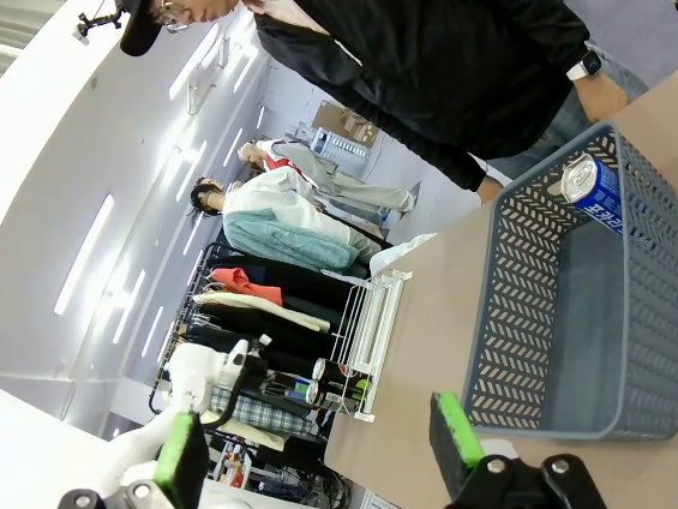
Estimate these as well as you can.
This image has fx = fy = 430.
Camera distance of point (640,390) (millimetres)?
about 277 mm
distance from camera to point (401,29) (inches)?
about 22.9 in
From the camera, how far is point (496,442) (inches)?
about 20.8 in
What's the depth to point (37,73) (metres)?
about 1.679 m
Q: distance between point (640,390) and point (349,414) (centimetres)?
about 84.0 cm
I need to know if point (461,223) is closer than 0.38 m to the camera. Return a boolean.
false
